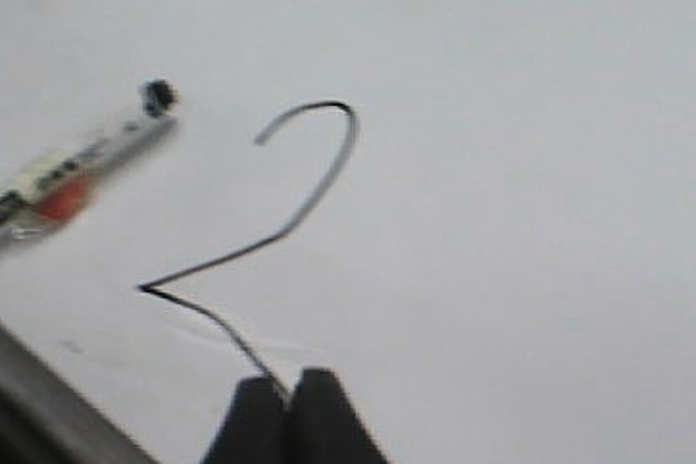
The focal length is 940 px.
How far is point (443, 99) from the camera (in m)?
0.350
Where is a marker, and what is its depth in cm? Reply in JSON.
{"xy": [50, 187], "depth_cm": 40.9}
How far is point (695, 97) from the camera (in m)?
0.306
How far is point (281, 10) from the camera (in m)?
0.401
